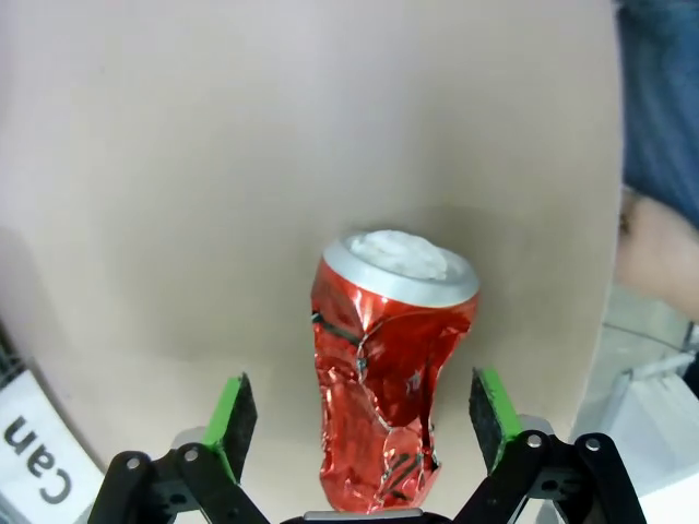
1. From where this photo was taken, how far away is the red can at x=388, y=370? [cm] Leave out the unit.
11.8
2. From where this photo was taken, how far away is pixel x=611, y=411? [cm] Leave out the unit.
129.4
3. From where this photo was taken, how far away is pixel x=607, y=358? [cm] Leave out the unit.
119.7
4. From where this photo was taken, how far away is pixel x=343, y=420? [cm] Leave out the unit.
13.4
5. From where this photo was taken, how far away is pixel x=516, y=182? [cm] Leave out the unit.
14.0
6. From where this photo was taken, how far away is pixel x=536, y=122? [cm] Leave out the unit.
13.1
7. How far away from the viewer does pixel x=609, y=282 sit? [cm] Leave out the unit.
15.5
